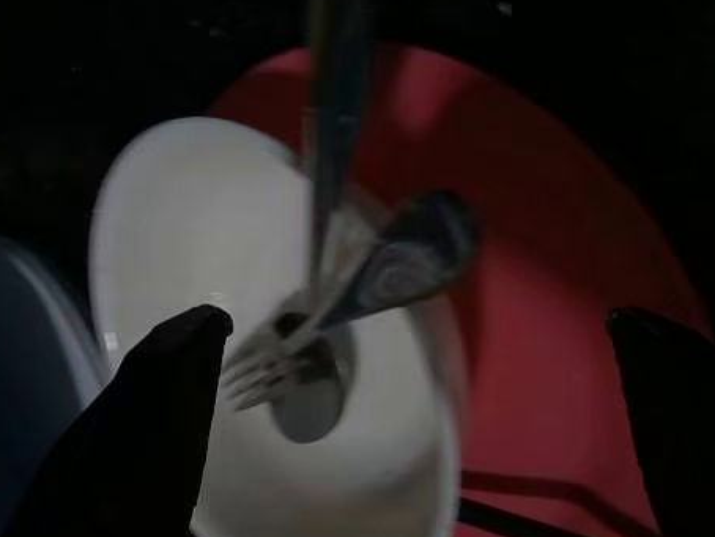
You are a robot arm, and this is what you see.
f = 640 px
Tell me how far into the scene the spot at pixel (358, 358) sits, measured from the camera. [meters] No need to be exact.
0.20
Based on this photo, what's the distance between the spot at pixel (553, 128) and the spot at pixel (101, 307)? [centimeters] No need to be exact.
17
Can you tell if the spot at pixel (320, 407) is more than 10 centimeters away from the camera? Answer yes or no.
yes
